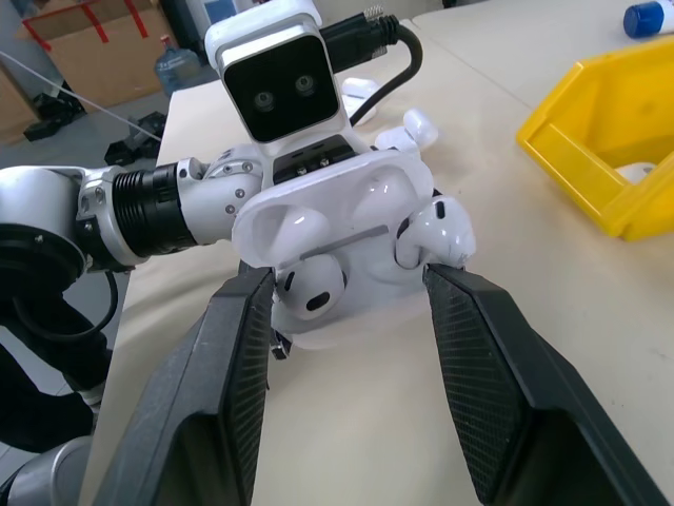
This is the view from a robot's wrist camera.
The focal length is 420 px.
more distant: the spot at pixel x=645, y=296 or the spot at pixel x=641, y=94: The spot at pixel x=641, y=94
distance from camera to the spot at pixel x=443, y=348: 93 millimeters
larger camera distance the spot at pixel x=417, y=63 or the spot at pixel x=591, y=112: The spot at pixel x=591, y=112
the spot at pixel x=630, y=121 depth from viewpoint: 293 millimeters
